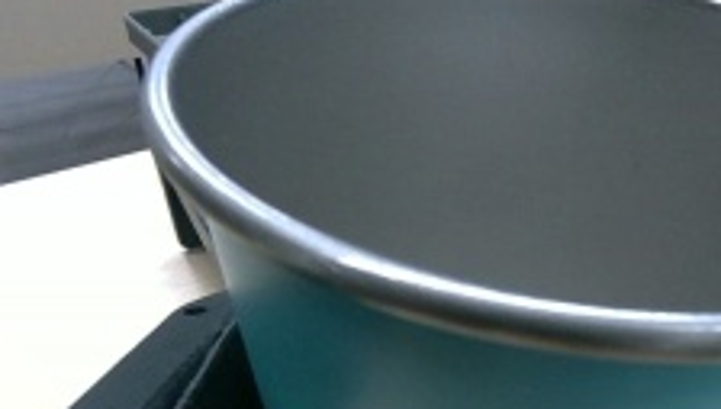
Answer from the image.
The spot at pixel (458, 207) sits 0.114 metres from the camera.
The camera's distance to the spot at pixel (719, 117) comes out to 0.092 metres.
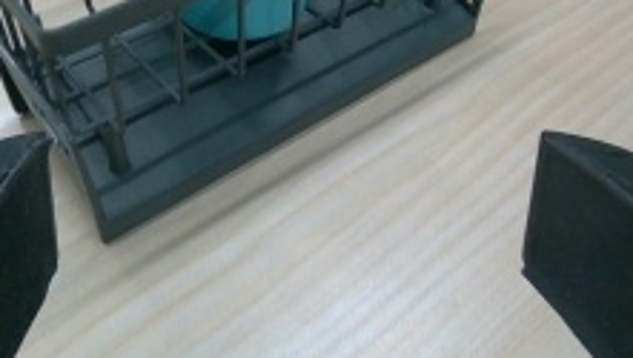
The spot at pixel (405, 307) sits 0.243 metres from the camera.
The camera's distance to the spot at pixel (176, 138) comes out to 0.263 metres.
